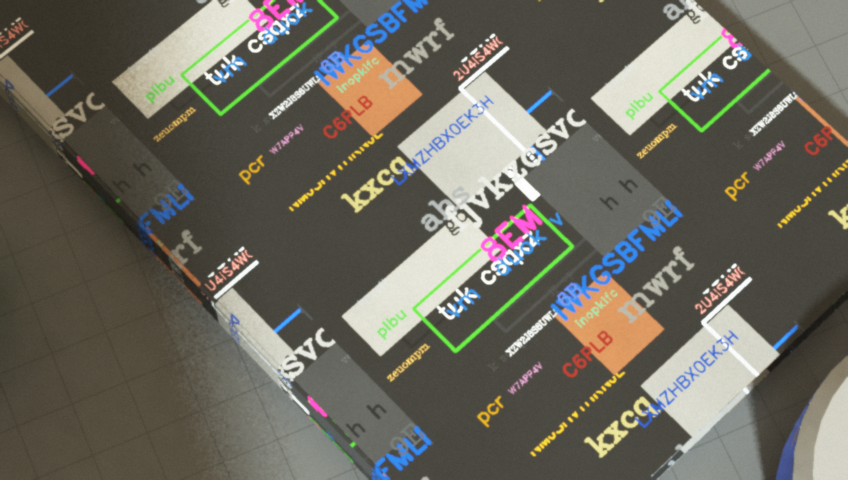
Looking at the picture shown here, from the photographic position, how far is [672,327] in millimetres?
552

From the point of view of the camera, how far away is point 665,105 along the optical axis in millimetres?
574

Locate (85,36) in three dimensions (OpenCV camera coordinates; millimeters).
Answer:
(-89, -54, 578)

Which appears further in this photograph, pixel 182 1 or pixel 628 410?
pixel 182 1

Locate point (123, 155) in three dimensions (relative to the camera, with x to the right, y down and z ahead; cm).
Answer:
(-7.7, -2.2, 56.6)

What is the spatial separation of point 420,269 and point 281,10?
8.2cm

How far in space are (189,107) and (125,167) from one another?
2.3 cm

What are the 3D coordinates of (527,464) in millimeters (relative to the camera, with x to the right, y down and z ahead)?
(25, 55, 539)

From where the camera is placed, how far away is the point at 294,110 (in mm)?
572

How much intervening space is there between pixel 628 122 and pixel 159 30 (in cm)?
12.6

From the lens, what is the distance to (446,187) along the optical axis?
56.5 centimetres

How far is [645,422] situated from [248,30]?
0.147 m

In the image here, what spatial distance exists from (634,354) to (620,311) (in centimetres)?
1.2

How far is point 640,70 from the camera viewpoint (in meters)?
0.578

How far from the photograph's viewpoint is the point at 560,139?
0.570 meters

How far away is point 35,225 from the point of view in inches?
22.66

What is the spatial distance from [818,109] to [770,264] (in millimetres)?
56

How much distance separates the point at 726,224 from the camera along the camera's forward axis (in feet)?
1.846

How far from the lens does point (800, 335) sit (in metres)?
0.568

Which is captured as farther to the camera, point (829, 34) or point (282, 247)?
point (829, 34)

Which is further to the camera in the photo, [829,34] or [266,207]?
[829,34]
